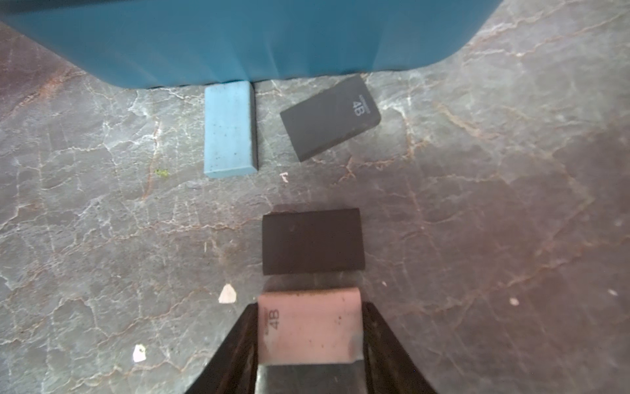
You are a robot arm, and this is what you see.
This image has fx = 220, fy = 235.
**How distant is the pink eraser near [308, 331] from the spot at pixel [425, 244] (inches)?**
2.4 inches

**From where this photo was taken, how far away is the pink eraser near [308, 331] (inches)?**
3.5 inches

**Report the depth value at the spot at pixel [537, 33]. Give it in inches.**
4.5 inches

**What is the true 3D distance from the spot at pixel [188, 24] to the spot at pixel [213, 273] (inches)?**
3.8 inches

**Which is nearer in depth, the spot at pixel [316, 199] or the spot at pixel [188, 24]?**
the spot at pixel [188, 24]

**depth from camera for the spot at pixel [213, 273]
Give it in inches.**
4.2 inches

